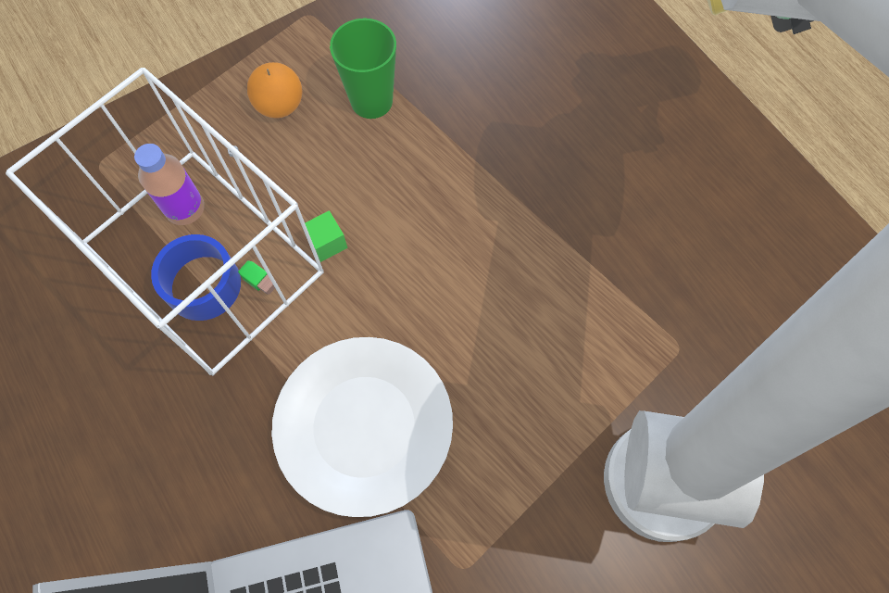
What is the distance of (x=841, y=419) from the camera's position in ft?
1.452

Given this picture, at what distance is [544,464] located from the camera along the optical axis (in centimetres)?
83.0

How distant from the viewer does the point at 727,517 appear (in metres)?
0.688

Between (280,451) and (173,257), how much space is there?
0.270m

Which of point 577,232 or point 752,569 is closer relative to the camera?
point 752,569

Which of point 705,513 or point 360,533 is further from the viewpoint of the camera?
point 360,533

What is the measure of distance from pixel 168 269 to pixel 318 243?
7.18 inches

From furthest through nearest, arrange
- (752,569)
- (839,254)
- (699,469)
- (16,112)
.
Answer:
(16,112) > (839,254) > (752,569) > (699,469)

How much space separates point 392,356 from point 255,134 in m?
0.364

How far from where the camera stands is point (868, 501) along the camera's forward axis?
0.815 metres

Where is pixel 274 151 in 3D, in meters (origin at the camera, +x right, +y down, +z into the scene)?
(-0.223, -0.190, 0.977)

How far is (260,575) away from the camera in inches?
30.61

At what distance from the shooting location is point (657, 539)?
787 mm

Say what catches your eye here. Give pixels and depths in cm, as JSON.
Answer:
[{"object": "cube", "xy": [326, 235], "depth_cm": 89.0}, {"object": "plug", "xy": [256, 277], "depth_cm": 89.3}]

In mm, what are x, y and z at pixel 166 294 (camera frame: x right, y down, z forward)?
(-319, -3, 853)

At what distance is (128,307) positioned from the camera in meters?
0.899

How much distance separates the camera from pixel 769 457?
0.533 m

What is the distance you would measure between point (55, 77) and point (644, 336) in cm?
184.0
